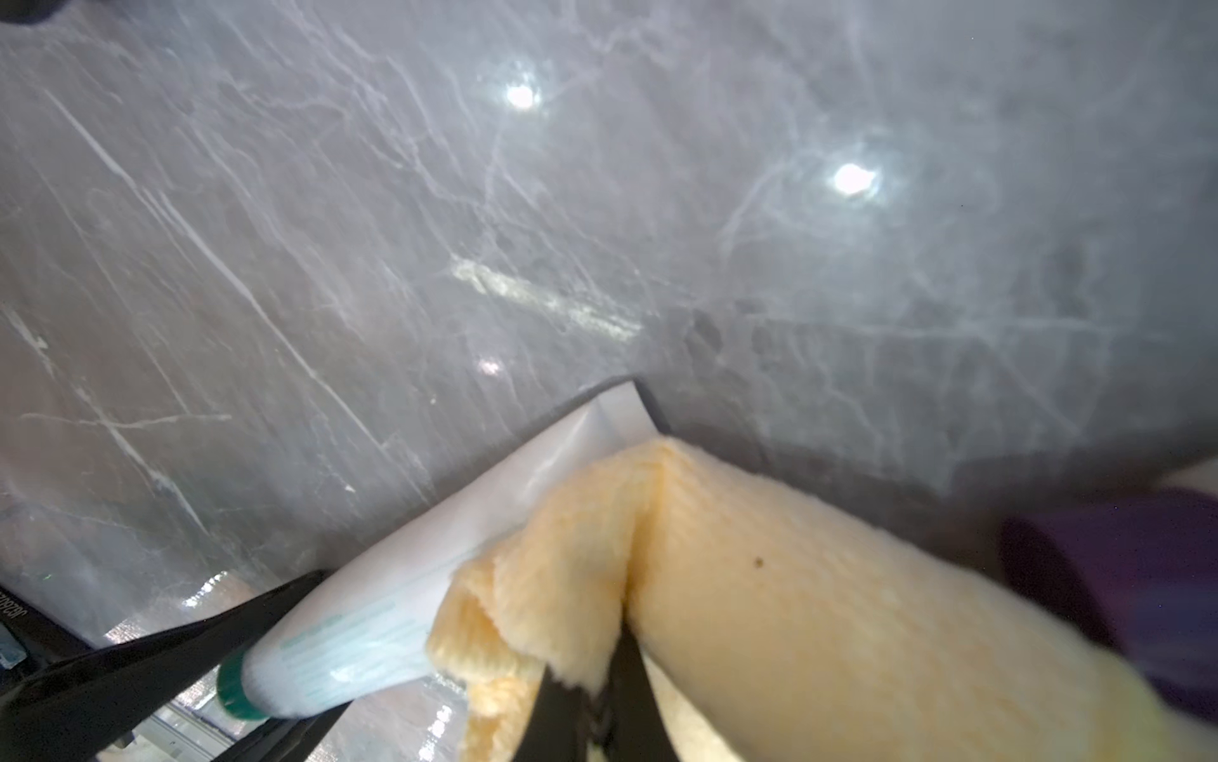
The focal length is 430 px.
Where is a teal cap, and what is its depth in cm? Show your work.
Pixel: (235, 702)
Opposite edges: (225, 658), (248, 720)
Size in the image = sqrt((248 - 225)^2 + (720 - 658)^2) = 66 px
Real size ≈ 1.9 cm
Depth = focal length * real size / size in the image = 430 * 1.9 / 66 = 12.4 cm
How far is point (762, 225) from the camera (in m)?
0.07
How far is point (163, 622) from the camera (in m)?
0.20
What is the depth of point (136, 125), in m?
0.11
